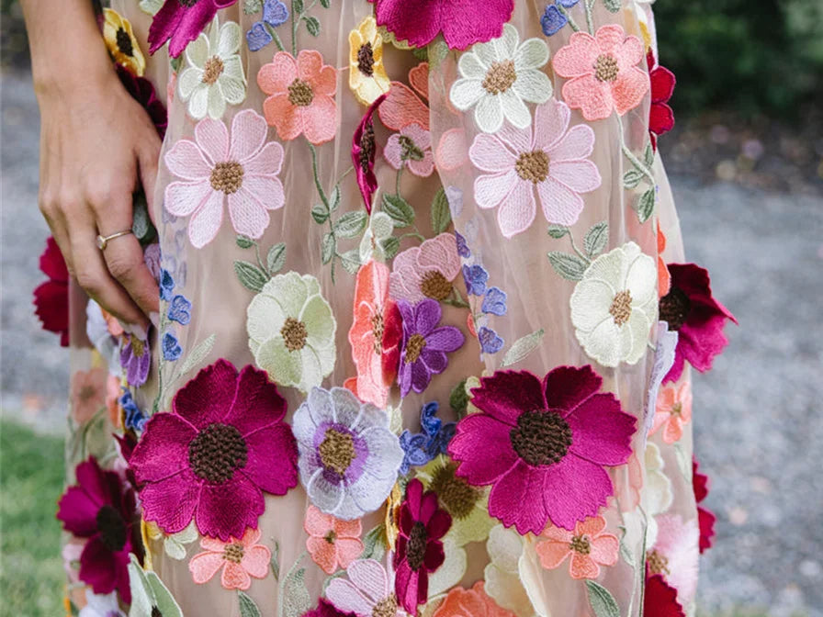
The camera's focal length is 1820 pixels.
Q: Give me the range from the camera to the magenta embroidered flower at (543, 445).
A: about 40.5 inches
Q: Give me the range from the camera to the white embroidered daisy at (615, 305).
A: about 40.7 inches
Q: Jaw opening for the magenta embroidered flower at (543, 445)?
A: about 4.1 inches
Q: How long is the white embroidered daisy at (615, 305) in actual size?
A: about 2.8 inches
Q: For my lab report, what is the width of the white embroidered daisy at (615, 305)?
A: about 1.9 inches
